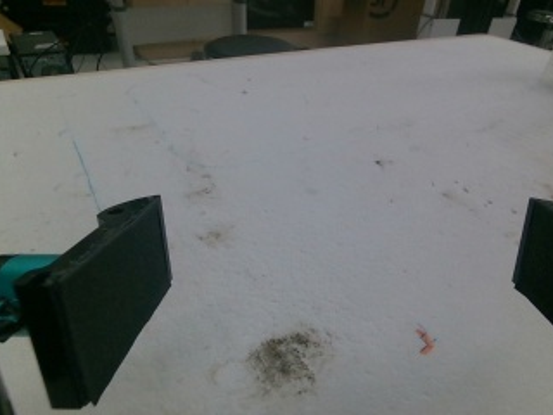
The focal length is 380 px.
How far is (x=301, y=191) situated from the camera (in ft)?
0.733

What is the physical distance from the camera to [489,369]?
13.3cm

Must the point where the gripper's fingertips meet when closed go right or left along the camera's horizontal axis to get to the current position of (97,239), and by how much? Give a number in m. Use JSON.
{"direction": "left", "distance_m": 0.054}

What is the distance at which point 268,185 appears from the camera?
22.7 centimetres

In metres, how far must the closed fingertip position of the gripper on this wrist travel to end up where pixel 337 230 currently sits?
0.085

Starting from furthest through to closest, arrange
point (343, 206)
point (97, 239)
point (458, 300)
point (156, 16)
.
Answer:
point (156, 16)
point (343, 206)
point (458, 300)
point (97, 239)

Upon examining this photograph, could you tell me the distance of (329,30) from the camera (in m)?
2.446

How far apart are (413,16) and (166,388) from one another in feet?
8.793

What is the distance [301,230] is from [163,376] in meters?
0.094

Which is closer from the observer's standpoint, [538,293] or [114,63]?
[538,293]

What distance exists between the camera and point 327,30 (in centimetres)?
244.5

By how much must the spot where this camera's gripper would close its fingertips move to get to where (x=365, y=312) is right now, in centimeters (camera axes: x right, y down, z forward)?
(1.7, 3.7, 4.2)

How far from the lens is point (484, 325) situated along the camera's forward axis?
0.148m

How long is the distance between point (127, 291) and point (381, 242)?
0.450ft

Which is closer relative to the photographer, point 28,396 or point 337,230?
point 28,396

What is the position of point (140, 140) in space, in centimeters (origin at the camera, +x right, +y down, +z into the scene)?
(-9.3, -4.6, 26.6)

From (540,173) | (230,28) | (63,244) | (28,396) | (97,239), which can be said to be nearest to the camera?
(97,239)

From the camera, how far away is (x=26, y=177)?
0.226 m

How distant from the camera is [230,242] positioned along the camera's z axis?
7.31 inches

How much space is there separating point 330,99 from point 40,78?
0.266 m

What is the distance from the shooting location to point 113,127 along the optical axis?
0.282 meters

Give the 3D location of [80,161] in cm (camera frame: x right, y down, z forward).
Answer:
(-12.2, -2.9, 24.2)

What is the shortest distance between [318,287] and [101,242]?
10.7 centimetres

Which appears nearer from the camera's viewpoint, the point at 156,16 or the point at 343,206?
the point at 343,206

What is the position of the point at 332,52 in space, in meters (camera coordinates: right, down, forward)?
(0.074, -0.203, 0.485)

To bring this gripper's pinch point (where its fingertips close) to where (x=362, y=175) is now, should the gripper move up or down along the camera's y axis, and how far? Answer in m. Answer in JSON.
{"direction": "up", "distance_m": 0.027}

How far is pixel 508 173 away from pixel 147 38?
1951 millimetres
